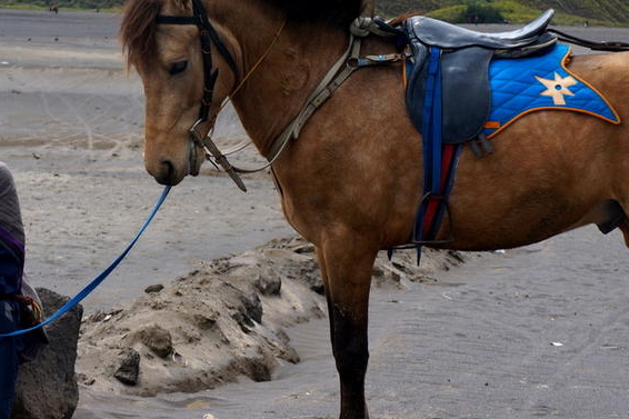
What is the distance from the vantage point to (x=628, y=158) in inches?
196

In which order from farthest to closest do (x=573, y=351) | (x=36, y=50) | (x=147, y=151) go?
(x=36, y=50)
(x=573, y=351)
(x=147, y=151)

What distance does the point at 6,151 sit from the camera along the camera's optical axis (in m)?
16.0

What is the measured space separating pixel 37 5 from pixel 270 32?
181 ft

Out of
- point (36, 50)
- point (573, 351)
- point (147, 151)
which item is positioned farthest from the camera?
point (36, 50)

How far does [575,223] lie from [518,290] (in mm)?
4452

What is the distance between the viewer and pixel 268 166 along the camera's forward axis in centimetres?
507

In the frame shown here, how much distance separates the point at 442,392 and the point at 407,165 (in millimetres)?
2094

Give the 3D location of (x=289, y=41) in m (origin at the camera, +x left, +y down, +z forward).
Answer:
(0.12, -0.80, 5.25)

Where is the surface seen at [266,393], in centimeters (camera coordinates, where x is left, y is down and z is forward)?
(29, 112, 669)

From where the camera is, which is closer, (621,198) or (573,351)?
(621,198)

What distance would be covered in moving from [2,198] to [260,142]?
1.22 metres

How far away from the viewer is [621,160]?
5.00 m

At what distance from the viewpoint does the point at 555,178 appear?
502 centimetres

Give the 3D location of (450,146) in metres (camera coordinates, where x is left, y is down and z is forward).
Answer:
(-0.62, -0.29, 5.01)

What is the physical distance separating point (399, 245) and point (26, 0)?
5699 centimetres

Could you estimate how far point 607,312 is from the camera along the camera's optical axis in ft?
29.1

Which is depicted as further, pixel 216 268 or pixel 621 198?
pixel 216 268

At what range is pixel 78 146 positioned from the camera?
1687cm

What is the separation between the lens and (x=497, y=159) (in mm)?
5017

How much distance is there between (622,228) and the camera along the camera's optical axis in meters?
5.24

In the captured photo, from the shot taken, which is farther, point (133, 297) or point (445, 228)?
point (133, 297)

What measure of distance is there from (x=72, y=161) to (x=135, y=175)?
4.49 feet
